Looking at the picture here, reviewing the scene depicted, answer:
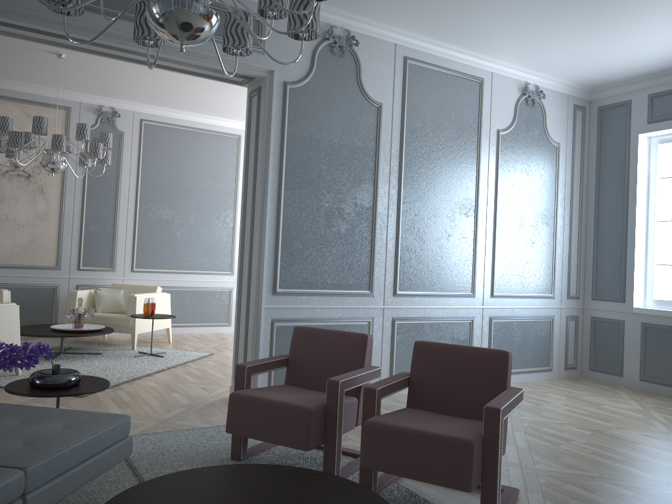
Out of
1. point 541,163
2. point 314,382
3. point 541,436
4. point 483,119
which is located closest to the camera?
point 314,382

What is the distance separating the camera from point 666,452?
328 centimetres

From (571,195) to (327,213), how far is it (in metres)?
2.68

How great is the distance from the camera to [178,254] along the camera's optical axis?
721cm

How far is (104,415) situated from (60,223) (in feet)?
16.3

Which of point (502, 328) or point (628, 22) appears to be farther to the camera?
point (502, 328)

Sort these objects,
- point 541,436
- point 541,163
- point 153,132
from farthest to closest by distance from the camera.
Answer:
point 153,132 > point 541,163 > point 541,436

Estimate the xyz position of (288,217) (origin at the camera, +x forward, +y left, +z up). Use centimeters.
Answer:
(394, 32, 16)

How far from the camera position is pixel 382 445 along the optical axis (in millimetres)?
2252

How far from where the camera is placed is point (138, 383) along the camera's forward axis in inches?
172

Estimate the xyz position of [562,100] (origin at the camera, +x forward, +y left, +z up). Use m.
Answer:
(5.43, -2.12, 1.32)

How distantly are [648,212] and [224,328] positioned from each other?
198 inches

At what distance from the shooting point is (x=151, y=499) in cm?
176

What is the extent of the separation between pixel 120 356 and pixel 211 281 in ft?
7.12

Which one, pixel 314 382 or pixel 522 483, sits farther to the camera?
pixel 314 382

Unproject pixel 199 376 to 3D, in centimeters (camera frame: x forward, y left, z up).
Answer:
(472, 111, -109)

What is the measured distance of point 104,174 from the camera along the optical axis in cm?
677

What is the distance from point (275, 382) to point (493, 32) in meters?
2.99

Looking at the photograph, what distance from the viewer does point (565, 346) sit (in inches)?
214

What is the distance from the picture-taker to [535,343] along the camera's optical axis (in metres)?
5.22

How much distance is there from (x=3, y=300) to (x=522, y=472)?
198 inches

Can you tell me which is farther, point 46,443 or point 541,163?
point 541,163

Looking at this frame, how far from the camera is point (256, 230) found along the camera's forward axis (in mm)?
3852
